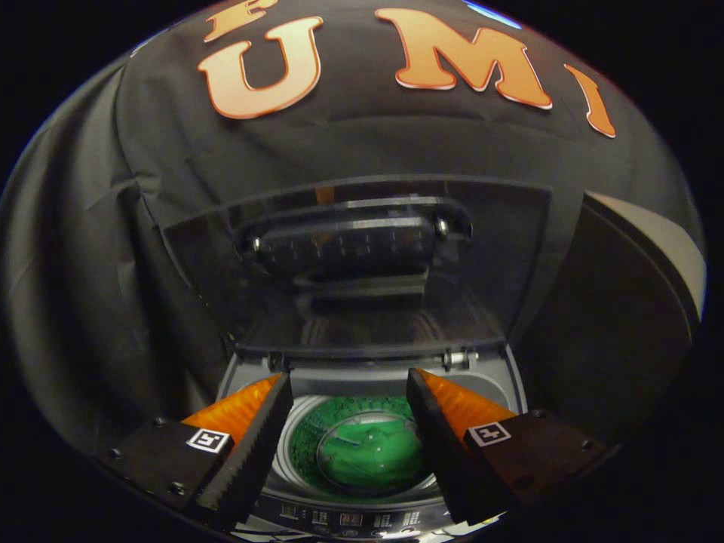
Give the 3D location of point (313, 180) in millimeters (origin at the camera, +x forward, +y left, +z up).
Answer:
(533, 113, 249)

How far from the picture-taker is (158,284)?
1.695ft

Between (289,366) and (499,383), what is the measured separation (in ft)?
1.053

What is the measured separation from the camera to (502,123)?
371 mm

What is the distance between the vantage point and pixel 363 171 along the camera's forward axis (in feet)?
1.662

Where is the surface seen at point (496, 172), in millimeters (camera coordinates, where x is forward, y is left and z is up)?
(462, -321, 268)

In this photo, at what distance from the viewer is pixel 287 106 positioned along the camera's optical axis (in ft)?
1.299

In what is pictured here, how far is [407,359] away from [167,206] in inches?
28.51

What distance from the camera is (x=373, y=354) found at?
0.326 meters

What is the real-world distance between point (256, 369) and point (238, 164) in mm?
547

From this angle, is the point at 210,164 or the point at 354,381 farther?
the point at 210,164

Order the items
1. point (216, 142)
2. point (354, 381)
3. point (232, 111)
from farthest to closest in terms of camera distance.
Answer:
1. point (216, 142)
2. point (232, 111)
3. point (354, 381)

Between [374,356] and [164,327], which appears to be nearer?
[374,356]

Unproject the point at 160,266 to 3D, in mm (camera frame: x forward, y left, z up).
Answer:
(517, 576, 20)

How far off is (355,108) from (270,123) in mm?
199

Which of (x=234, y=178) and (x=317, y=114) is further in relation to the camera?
(x=234, y=178)

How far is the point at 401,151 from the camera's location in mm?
465

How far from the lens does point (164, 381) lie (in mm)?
418

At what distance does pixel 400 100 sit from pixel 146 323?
0.877 meters

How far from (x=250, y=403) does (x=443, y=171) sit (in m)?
0.568

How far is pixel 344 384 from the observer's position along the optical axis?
0.317 m

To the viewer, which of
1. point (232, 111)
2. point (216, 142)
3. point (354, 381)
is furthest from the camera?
point (216, 142)

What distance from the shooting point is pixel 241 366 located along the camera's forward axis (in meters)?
0.325
